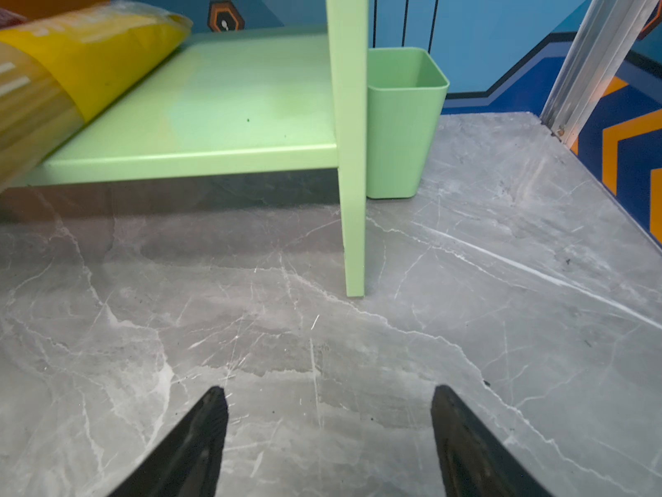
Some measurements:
Q1. Distance of the yellow-ended packet near column 32, row 78 from the lens?
A1. The depth is 4.8 inches.

Q2. Verify: the point at column 356, row 87 has smaller depth from the camera than the point at column 633, row 448.
A2. yes

Q3. Next, the distance between the small green bin near column 401, row 120 and the yellow-ended packet near column 32, row 78.
A3. My estimate is 8.2 inches.

Q4. camera to the small green bin near column 401, row 120 distance pls
A4. Roughly 8.4 inches.

Q5. Not the pixel distance, the real one: how far is the point at column 308, row 53 from the point at column 1, row 210?
A5. ~15.2 inches

Q6. Tell me how much more distant the point at column 1, row 210 is than the point at column 215, row 333.
A6. The point at column 1, row 210 is farther by 4.2 inches.

Q7. I need the depth offset of the point at column 192, row 272 relative to the point at column 308, row 53, please.
A7. Something like 1.9 inches.

